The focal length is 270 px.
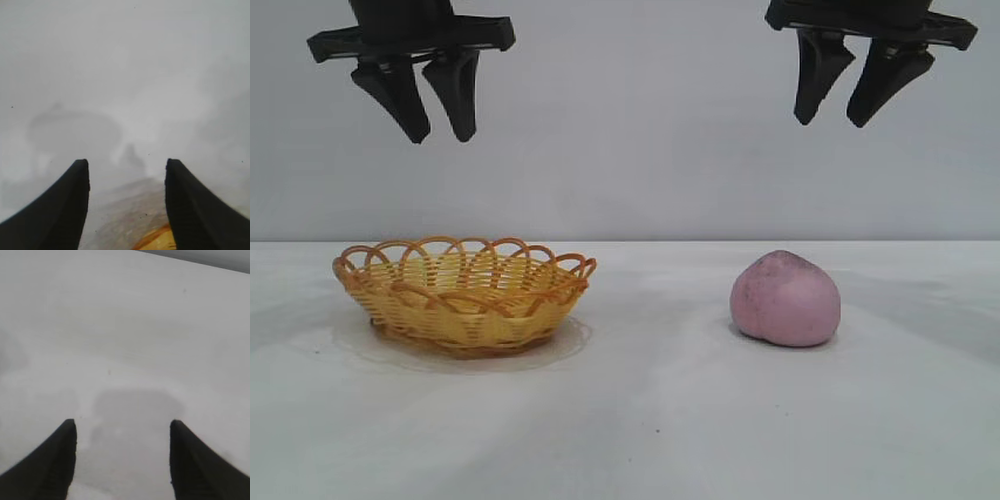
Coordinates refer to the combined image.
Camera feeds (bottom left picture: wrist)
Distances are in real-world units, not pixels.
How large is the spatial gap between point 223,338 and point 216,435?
0.305 ft

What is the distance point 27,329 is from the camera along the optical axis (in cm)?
27.6

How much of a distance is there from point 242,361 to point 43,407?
18.9 centimetres

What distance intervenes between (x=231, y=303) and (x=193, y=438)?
0.208 meters

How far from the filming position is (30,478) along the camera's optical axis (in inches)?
2.96

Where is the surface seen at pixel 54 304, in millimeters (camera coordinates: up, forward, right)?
(75, 285, -76)

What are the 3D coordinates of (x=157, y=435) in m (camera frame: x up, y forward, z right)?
(-0.052, 0.230, 0.028)

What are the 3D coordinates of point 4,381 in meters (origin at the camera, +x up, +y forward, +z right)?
(-0.006, 0.256, -0.115)

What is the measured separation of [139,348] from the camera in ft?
0.855

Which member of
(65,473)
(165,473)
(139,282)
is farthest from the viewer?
(139,282)

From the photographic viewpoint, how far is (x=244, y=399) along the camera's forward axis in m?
0.240

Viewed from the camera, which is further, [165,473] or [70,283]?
[70,283]

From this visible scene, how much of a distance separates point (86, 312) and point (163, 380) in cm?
11.0

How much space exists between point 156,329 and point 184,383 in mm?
62

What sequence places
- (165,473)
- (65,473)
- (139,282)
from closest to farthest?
(65,473), (165,473), (139,282)

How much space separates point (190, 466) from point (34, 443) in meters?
0.183

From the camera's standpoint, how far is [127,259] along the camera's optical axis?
29.6 cm

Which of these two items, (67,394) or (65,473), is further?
(67,394)

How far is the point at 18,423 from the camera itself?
0.800 ft

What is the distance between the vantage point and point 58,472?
0.306 feet

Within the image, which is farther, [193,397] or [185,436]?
[193,397]

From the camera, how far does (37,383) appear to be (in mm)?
252

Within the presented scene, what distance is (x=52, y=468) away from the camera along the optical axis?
0.282 feet
